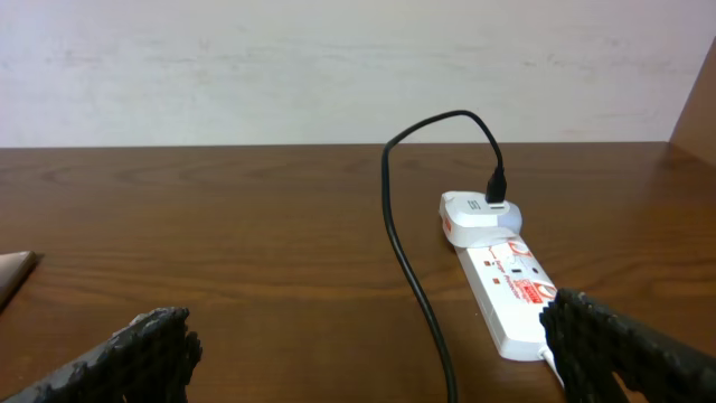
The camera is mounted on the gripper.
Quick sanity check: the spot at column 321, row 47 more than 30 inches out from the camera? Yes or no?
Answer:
no
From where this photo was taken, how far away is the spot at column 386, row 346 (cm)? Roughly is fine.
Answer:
28 centimetres.
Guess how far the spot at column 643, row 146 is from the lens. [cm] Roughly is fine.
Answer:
61 centimetres or so.
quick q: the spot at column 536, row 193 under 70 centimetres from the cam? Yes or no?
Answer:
yes
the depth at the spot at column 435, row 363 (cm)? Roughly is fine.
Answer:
Around 27 centimetres.
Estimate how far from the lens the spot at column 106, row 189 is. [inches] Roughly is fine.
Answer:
Depth: 19 inches.
